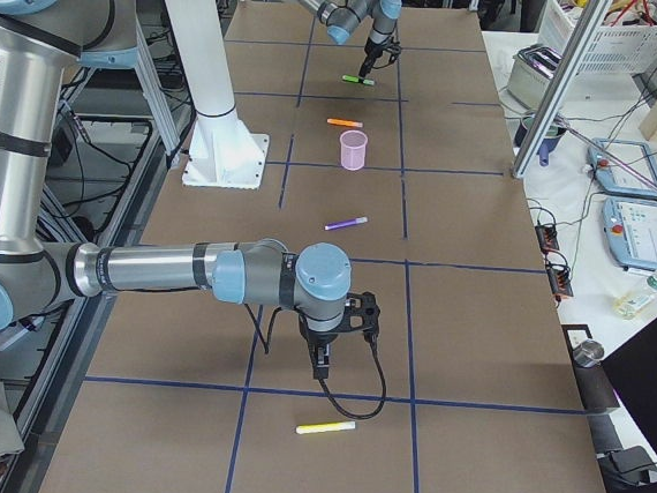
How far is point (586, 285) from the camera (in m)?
1.318
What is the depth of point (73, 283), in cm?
71.1
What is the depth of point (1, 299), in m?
0.573
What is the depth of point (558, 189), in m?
1.559
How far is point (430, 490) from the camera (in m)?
0.900
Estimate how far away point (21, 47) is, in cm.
52.5
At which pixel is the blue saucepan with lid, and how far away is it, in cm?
(557, 127), 162.5 cm
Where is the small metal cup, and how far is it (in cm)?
(588, 353), 108.8 cm
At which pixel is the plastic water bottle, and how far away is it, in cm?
(640, 293), 118.1 cm
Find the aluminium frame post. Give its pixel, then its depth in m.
(567, 76), 1.129 m
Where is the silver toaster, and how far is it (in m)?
(533, 67), 1.770 m
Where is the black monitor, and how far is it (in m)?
(652, 374), 0.857 m
